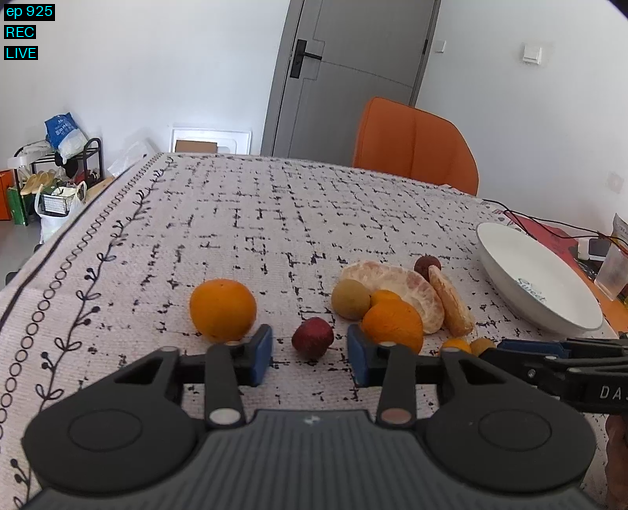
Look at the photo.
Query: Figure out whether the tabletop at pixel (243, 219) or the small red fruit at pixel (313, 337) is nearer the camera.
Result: The small red fruit
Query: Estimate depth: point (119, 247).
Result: 20.2cm
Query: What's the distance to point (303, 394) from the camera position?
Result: 14.4cm
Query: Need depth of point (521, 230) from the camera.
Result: 44.5cm
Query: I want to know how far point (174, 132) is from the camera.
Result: 139.7cm
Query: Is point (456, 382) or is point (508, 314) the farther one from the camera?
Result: Point (508, 314)
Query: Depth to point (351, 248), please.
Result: 27.3cm
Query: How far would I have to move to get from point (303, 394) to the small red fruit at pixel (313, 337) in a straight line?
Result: 3.2cm
